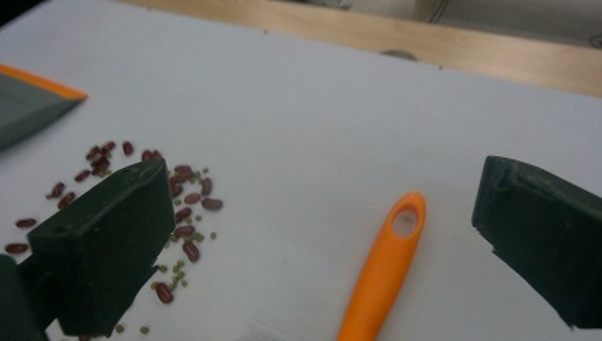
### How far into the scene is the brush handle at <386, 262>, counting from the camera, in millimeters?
184

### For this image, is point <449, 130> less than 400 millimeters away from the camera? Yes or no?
Yes.

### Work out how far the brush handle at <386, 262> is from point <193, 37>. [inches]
13.7

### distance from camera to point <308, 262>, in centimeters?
20.5

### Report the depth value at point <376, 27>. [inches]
14.9

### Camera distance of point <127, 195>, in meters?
0.066

